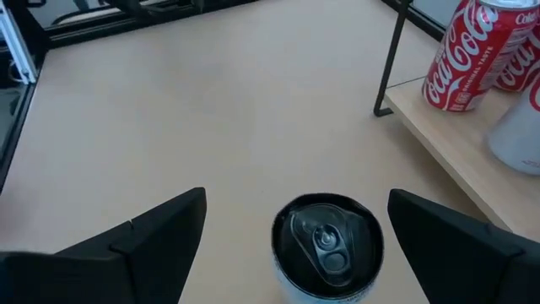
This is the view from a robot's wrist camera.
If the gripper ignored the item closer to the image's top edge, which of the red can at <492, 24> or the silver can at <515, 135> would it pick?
the silver can
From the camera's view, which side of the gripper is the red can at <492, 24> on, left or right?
right
